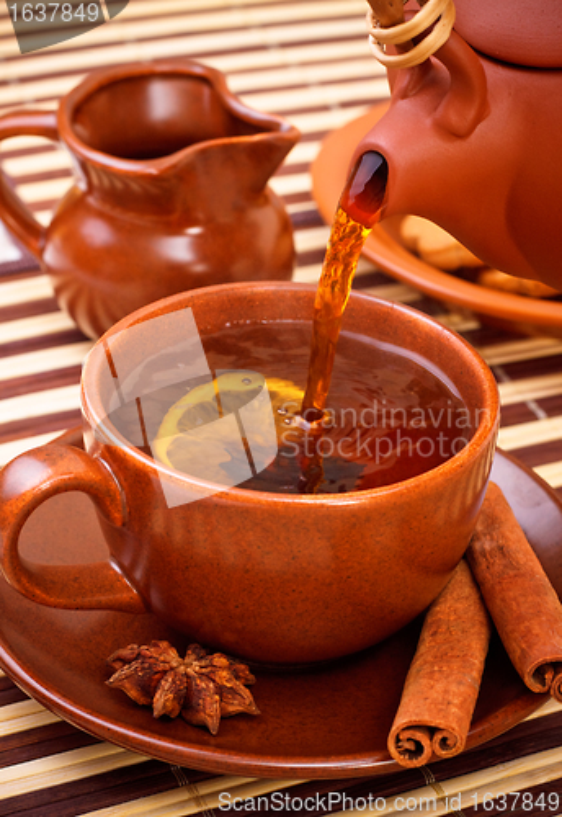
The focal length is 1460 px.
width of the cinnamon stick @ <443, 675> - 1.5 centimeters
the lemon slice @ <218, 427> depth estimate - 34.2 centimeters
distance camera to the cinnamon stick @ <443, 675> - 30.8 centimeters
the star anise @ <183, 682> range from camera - 30.9 centimeters
